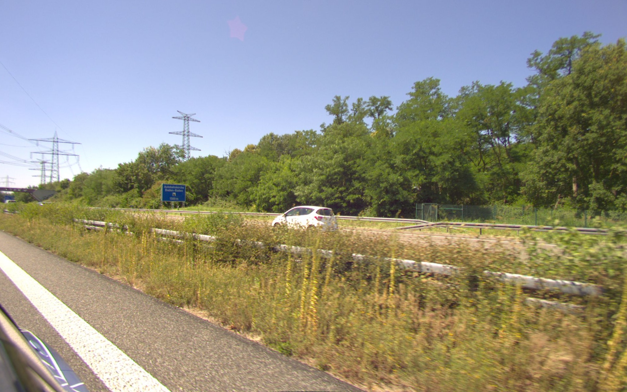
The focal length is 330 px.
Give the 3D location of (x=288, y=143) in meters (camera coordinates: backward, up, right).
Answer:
(-68.32, 10.52, -4.19)

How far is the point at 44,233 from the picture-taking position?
12114mm

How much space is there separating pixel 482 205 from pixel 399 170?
9704 millimetres

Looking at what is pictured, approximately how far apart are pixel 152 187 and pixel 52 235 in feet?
177

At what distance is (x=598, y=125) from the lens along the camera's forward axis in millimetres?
23914

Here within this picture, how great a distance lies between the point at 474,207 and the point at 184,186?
49.9 m

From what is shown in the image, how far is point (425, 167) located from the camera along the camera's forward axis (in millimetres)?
35283

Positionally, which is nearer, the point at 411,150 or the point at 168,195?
the point at 411,150

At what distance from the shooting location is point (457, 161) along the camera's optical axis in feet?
104

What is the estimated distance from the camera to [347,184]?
119 ft

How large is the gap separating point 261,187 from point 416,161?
70.7 ft

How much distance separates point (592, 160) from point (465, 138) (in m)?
9.73

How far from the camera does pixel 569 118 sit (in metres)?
25.0

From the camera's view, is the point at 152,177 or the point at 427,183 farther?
the point at 152,177

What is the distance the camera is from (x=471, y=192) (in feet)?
115

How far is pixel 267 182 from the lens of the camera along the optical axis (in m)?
46.4

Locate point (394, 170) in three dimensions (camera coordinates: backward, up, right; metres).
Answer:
(-33.95, 2.47, 8.97)

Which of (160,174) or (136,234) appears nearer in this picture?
(136,234)

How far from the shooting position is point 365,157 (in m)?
38.8

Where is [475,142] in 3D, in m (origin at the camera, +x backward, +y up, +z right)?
(-50.79, 7.94, 26.11)

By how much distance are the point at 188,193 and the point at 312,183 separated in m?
32.3

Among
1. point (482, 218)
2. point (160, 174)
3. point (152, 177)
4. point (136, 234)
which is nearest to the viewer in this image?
point (136, 234)

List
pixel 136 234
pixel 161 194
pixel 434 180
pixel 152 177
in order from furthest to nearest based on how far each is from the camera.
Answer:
pixel 152 177 → pixel 161 194 → pixel 434 180 → pixel 136 234
